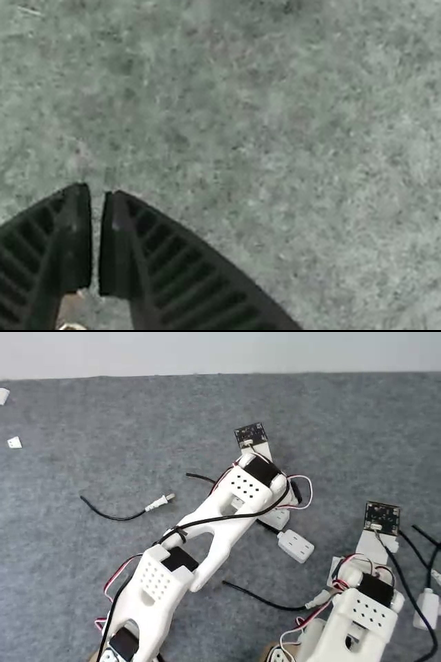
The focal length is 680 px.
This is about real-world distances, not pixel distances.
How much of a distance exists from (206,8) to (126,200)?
0.171ft

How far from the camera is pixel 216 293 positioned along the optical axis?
0.105m

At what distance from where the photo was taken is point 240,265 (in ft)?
0.531

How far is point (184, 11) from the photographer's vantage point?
15.2 cm

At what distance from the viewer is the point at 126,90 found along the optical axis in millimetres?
151

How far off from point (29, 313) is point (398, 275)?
0.329ft

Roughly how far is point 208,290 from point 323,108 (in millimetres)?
70

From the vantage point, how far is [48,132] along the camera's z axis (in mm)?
149

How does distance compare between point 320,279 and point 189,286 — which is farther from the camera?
point 320,279

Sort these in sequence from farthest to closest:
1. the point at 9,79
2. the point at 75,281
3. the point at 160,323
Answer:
the point at 9,79 → the point at 75,281 → the point at 160,323

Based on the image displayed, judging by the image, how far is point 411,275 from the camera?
171mm

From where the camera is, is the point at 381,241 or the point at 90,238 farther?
the point at 381,241

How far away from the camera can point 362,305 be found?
0.169 meters

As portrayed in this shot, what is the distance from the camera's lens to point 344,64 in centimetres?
16.1

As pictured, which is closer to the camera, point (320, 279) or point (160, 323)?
point (160, 323)

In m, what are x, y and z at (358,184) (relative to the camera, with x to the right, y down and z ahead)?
(0.032, 0.004, 0.165)

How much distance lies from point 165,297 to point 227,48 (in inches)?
2.76

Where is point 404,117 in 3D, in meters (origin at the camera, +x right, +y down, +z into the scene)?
(0.042, -0.012, 0.166)

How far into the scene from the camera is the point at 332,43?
160 mm

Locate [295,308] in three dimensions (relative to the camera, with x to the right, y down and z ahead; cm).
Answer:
(1.7, 3.3, 16.6)

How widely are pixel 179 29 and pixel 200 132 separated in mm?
24

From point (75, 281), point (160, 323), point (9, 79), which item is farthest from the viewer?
point (9, 79)
